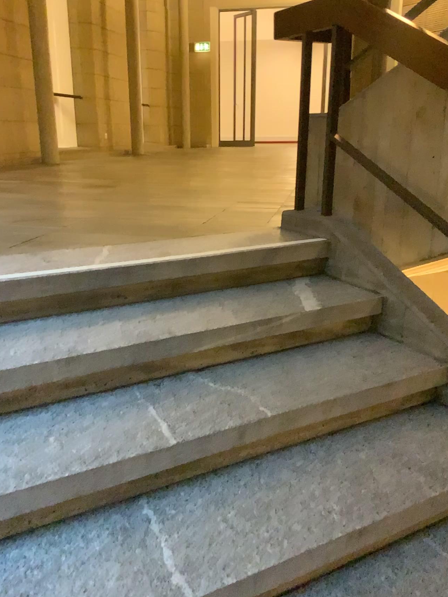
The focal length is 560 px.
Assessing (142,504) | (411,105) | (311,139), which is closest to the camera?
(142,504)

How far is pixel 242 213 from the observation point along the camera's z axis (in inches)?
117

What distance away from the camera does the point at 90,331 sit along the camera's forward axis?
5.60 feet

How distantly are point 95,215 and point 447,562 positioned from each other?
219 centimetres

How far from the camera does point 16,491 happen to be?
1226mm

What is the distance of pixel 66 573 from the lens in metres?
1.18

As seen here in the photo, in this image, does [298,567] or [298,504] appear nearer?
[298,567]

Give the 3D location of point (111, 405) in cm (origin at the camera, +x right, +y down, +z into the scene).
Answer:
(-32, 30, 158)

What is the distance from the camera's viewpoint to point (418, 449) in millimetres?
1641

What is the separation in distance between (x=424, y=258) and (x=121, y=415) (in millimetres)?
1320

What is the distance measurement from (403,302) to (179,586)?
130cm

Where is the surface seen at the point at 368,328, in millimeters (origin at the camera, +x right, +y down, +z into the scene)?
(557, 117, 2151)

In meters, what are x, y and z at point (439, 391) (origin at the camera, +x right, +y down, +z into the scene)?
(0.74, 0.32, 1.93)

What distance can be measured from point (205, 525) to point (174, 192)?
2683mm

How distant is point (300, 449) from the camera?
1643 mm

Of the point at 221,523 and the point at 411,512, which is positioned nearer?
the point at 221,523

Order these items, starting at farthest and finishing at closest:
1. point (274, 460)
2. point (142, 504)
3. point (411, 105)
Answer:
point (411, 105) → point (274, 460) → point (142, 504)

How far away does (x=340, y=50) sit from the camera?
231 centimetres

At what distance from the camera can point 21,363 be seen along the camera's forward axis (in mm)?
1499

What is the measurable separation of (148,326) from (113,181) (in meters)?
2.64

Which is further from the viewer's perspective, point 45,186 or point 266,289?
point 45,186

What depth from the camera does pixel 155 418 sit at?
4.95 feet

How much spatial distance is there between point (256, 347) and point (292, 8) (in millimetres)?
1408
